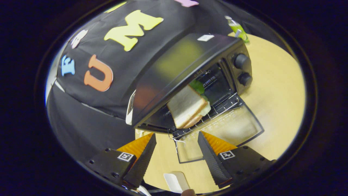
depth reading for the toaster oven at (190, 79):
14.2 cm
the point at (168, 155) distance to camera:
30.0 cm
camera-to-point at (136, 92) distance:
31.0 cm
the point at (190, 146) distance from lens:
27.4 cm
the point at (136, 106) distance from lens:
24.2 cm
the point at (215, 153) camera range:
7.1 cm
